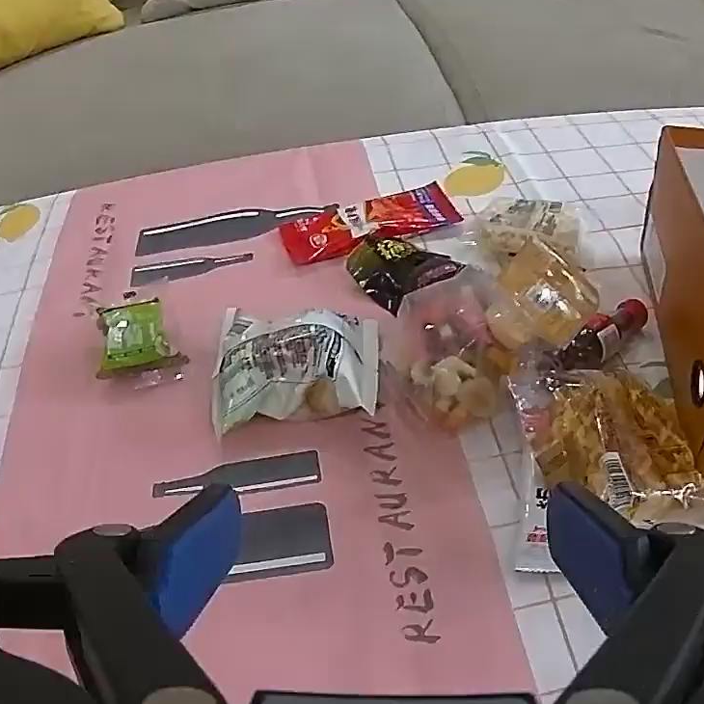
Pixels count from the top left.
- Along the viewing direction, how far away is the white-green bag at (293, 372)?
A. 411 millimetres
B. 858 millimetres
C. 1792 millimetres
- A.
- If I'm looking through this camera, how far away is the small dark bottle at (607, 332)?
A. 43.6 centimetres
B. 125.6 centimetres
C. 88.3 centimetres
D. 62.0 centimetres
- A.
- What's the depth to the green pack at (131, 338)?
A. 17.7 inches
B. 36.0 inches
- A.
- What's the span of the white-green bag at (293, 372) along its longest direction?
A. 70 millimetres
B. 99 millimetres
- B.
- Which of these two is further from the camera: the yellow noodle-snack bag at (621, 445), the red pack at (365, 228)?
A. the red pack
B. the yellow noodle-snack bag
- A.
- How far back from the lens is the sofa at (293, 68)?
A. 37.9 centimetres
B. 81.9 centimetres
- B.
